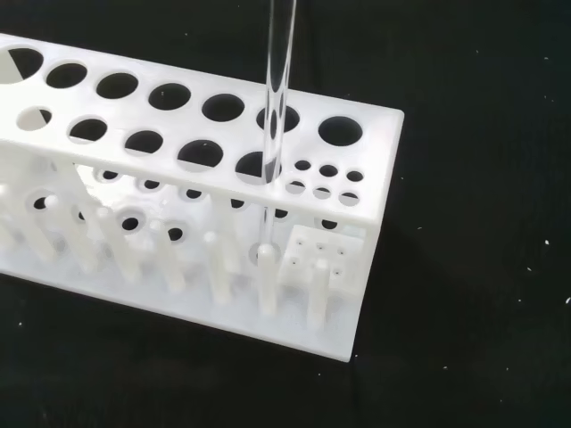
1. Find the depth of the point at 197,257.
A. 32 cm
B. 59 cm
A.
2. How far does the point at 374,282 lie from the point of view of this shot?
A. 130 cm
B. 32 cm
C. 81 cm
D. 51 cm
B.
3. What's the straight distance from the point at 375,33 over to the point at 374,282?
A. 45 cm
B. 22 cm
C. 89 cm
B.
